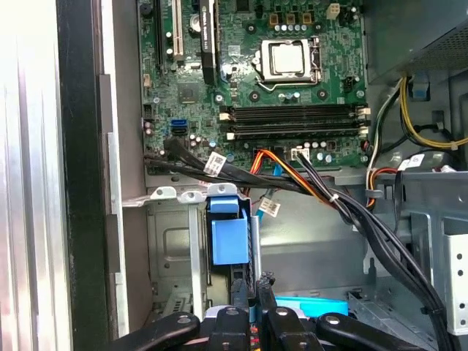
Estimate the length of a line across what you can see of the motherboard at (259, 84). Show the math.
Real size ≈ 24.4 cm
Edges: (142, 84), (365, 84)
Apparent size = 365 - 142 = 223 px
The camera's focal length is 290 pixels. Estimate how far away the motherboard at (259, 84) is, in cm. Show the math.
Depth = focal length * real size / apparent size = 290 * 24.4 / 223 = 31.7 cm
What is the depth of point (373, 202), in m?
0.292
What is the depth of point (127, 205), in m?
0.165
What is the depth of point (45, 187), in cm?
31.8
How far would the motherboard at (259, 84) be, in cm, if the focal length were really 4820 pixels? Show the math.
Depth = focal length * real size / apparent size = 4820 * 24.4 / 223 = 527.4 cm
